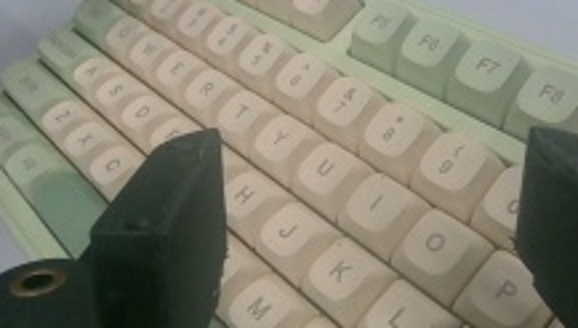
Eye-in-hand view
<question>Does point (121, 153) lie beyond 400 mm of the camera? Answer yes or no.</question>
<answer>No.</answer>
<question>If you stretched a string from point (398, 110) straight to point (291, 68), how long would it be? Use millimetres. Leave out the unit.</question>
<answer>40</answer>
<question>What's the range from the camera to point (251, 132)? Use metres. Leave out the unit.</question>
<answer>0.173</answer>
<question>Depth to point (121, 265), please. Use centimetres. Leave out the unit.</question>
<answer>7.4</answer>
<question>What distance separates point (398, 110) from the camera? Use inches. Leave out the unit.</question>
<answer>6.0</answer>
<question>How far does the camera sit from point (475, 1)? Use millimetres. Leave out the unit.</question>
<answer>219</answer>
